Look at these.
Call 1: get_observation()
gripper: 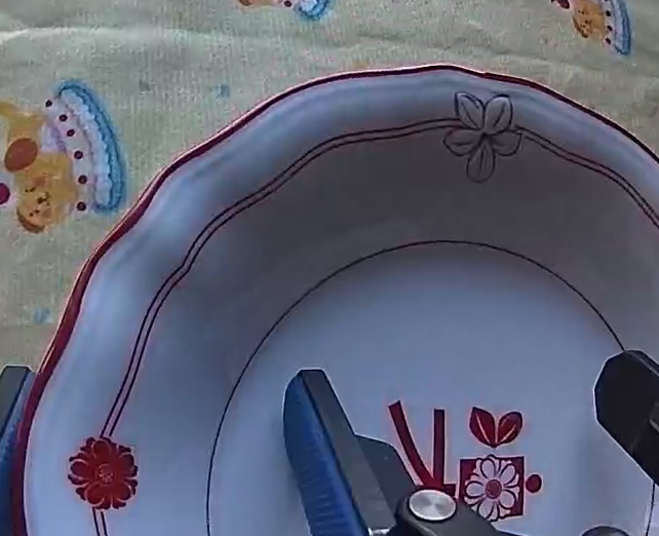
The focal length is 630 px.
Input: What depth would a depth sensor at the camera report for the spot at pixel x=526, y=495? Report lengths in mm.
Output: about 144 mm
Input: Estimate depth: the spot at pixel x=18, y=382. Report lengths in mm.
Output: about 100 mm
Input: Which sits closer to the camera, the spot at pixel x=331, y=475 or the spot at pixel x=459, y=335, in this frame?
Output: the spot at pixel x=331, y=475
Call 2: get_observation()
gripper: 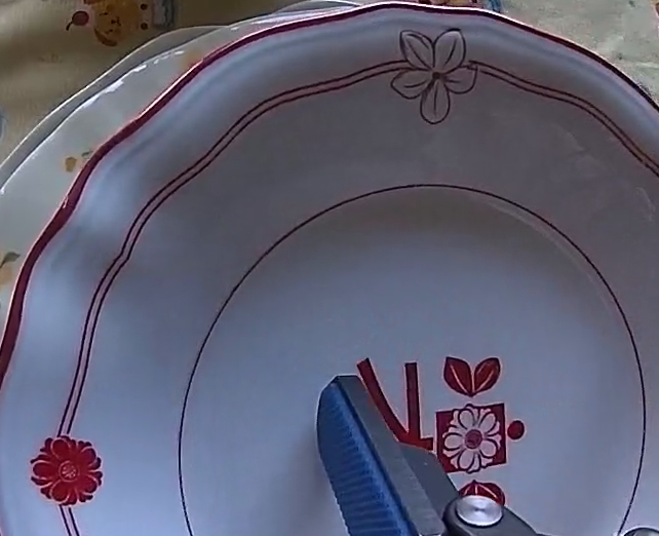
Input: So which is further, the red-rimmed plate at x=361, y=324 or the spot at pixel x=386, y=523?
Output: the red-rimmed plate at x=361, y=324
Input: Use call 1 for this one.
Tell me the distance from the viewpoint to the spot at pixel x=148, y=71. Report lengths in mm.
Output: about 151 mm
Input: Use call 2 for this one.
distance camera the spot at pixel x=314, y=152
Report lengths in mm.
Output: about 126 mm
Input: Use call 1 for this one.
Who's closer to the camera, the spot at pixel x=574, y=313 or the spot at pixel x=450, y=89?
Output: the spot at pixel x=450, y=89
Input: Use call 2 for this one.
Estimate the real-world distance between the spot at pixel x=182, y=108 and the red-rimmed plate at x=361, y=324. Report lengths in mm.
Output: about 58 mm
